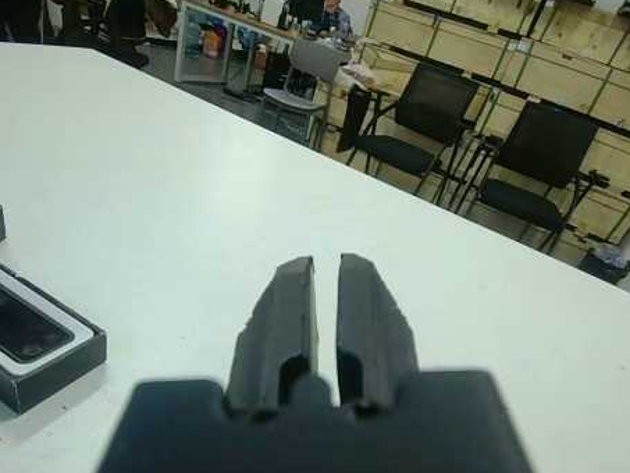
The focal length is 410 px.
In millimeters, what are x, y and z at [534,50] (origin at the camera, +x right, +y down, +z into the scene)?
(1233, -1035, 2405)

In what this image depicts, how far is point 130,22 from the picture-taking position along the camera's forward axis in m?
2.324

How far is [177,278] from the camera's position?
311 mm

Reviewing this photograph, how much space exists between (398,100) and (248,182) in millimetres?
2294

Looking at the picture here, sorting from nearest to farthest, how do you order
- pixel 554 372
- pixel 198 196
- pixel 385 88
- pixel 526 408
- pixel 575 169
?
pixel 526 408, pixel 554 372, pixel 198 196, pixel 575 169, pixel 385 88

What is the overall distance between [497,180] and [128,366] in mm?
2449

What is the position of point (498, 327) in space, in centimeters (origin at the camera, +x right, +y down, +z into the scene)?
(17.3, 8.5, 37.7)

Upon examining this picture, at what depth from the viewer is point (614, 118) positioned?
2.236 metres

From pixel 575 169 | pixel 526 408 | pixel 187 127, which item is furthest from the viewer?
pixel 575 169

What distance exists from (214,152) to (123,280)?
1.044 feet

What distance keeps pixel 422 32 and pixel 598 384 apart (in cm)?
297.0

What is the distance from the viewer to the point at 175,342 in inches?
10.00

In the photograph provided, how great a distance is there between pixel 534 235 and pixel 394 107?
1122 mm

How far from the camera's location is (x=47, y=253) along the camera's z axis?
29.7cm

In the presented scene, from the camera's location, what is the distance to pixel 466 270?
0.467 m

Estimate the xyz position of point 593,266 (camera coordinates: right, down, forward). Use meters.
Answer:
(1.476, 0.158, 2.150)

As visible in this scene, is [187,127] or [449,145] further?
[449,145]

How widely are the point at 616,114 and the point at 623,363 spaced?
2393 millimetres

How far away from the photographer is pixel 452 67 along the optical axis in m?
2.786

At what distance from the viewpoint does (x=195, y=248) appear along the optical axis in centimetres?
35.5

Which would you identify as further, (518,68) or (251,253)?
(518,68)

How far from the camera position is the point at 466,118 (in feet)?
8.351

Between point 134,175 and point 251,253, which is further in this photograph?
point 134,175
